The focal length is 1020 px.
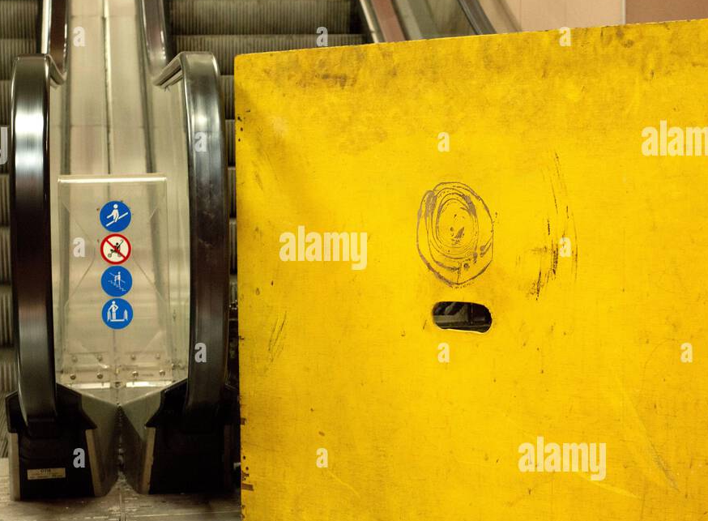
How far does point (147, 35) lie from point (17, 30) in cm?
123

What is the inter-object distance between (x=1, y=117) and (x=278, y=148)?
124 inches

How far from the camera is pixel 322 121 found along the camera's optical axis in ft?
9.08

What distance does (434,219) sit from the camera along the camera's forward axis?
2.63m

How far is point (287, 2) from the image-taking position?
20.3 feet

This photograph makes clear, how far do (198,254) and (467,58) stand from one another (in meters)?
0.95

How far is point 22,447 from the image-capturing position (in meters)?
3.17

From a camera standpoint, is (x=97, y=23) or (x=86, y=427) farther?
(x=97, y=23)

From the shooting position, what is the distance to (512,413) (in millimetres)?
2534

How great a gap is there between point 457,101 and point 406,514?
3.53 ft

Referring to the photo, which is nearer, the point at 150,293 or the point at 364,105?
the point at 364,105

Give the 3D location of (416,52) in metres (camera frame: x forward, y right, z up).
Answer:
(2.62, 0.16, 0.53)

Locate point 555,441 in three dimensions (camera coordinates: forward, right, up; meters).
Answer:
(2.49, 0.49, -0.44)

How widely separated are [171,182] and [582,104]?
6.78 ft

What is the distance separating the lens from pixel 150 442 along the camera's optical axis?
3.24 metres

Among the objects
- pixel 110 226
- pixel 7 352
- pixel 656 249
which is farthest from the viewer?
pixel 7 352

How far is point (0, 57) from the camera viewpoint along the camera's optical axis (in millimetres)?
5789

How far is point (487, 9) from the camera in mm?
5879

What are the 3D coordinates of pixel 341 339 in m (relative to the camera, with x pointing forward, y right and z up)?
(2.76, -0.03, -0.21)

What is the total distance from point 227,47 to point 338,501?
3.72 metres

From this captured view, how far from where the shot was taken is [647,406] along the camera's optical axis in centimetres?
242

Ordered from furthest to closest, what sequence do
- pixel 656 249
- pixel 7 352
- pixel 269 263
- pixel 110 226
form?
pixel 7 352
pixel 110 226
pixel 269 263
pixel 656 249
